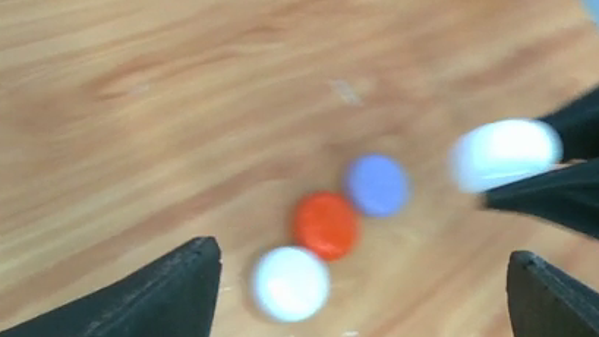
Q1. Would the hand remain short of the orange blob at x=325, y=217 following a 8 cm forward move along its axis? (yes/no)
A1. yes

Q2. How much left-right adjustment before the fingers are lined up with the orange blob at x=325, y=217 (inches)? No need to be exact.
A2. I'd say 1 in left.

